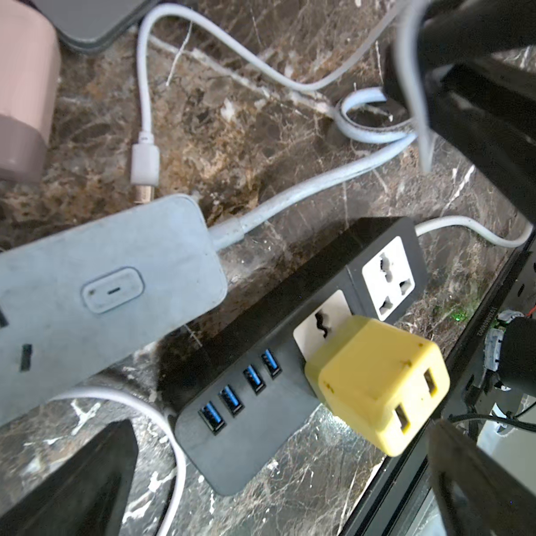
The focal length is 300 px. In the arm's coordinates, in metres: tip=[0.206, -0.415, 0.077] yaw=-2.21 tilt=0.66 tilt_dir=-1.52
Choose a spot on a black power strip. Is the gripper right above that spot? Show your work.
Black power strip: at (257, 404)
Going straight down, the gripper lands at: (235, 392)
Gap right in the picture ~ 0.010 m
Gap up in the picture ~ -0.008 m
Picture right, in the arm's axes = (cos(yaw), sin(yaw)) = (cos(-2.21), sin(-2.21)) = (-0.597, -0.803)
Picture up, in the arm's axes = (-sin(yaw), cos(yaw)) = (0.803, -0.597)
Move = gap right * picture right + gap up * picture up = 0.010 * (-0.597, -0.803) + (-0.008) * (0.803, -0.597) = (-0.012, -0.003) m
Target = tip + move = (0.206, -0.415) + (-0.012, -0.003) = (0.194, -0.418) m
Distance to move = sqrt((-0.012)**2 + (-0.003)**2) = 0.012 m
Lined up (within 0.02 m)? 0.012 < 0.02, so yes
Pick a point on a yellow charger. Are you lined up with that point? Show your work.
Yellow charger: at (376, 373)
Going straight down, the gripper lands at: (235, 392)
Gap right in the picture ~ 0.045 m
Gap up in the picture ~ 0.010 m
Picture right, in the arm's axes = (cos(yaw), sin(yaw)) = (cos(-2.21), sin(-2.21)) = (-0.597, -0.803)
Picture up, in the arm's axes = (-sin(yaw), cos(yaw)) = (0.803, -0.597)
Move = gap right * picture right + gap up * picture up = 0.045 * (-0.597, -0.803) + 0.010 * (0.803, -0.597) = (-0.019, -0.042) m
Target = tip + move = (0.206, -0.415) + (-0.019, -0.042) = (0.187, -0.457) m
Distance to move = sqrt((-0.019)**2 + (-0.042)**2) = 0.046 m
Lined up (within 0.02 m)? 0.046 >= 0.02, so no
